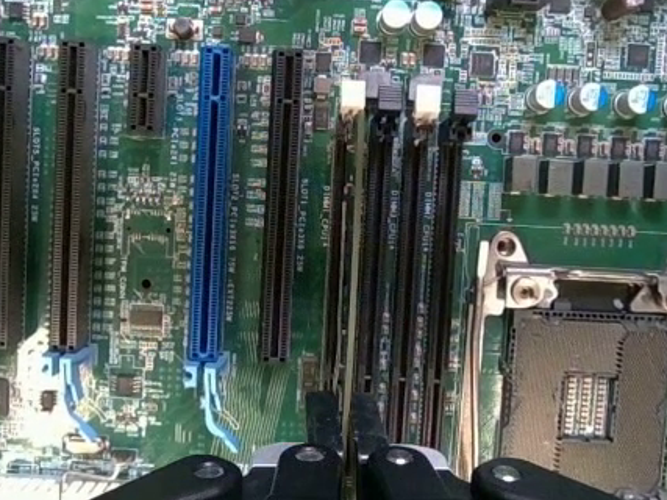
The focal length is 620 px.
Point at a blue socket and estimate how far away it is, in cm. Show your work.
Position in the image: (214, 199)
Opposite edges: (204, 363), (218, 45)
Size in the image = sqrt((218 - 204)**2 + (363 - 45)**2) = 318 px
Real size ~ 9.0 cm
Distance = focal length * real size / size in the image = 620 * 9.0 / 318 = 17.5 cm
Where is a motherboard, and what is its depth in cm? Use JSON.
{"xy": [152, 277], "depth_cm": 18.5}
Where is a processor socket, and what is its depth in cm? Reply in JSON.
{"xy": [589, 392], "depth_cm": 18.4}
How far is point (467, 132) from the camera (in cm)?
16.9
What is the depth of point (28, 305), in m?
0.185
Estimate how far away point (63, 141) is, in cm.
17.4
